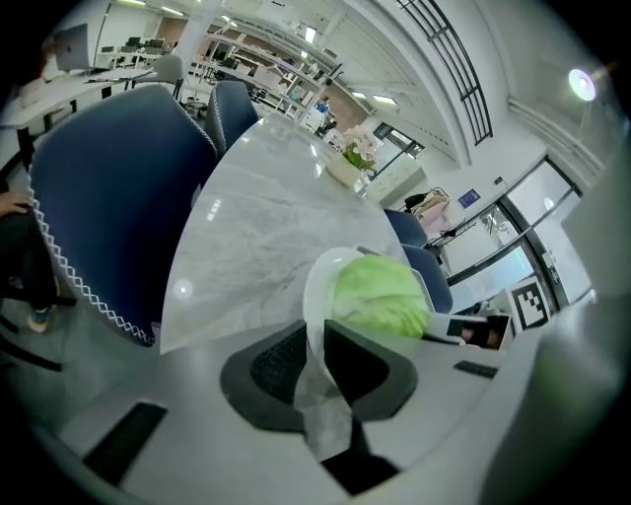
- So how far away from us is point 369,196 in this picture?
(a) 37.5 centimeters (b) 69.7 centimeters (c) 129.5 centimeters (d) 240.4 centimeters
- b
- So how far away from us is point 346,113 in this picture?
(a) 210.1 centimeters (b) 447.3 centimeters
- b
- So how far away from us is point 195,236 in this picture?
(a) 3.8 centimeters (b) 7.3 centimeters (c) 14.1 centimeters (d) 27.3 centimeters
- c
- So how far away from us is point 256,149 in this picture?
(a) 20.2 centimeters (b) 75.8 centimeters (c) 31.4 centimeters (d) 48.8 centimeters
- c
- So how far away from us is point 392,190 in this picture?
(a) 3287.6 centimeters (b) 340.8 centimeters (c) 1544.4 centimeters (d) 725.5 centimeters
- b
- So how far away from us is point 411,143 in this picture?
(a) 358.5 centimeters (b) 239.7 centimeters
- a
